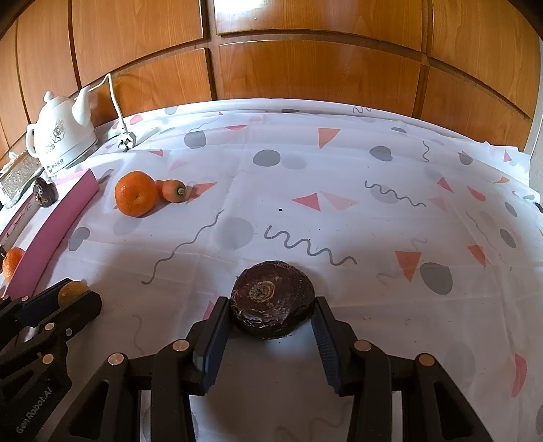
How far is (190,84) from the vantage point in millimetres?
360

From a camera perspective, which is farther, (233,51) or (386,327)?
(233,51)

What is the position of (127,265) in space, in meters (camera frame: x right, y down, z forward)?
(-0.106, 0.030, 0.138)

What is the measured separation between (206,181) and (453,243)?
9.40 inches

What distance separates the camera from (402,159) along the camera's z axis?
0.24 metres

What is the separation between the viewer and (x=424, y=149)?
22.9cm

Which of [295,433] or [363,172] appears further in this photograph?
[363,172]

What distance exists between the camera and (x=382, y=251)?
146mm

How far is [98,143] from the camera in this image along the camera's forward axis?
1.237 ft

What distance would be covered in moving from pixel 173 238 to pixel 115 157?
202mm

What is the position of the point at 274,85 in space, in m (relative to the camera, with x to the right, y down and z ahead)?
(0.005, -0.245, 0.352)

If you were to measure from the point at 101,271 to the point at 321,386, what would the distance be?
167 millimetres

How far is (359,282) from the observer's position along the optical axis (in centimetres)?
12.9

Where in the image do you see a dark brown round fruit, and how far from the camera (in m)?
(272, 304), 0.101 m

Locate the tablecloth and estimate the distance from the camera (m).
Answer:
(349, 214), 0.176 m

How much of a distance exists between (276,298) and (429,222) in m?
0.16

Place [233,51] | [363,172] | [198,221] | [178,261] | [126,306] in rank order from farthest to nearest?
[233,51] → [363,172] → [198,221] → [178,261] → [126,306]

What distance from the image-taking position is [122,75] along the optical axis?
334mm

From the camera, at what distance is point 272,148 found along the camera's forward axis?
0.26 m
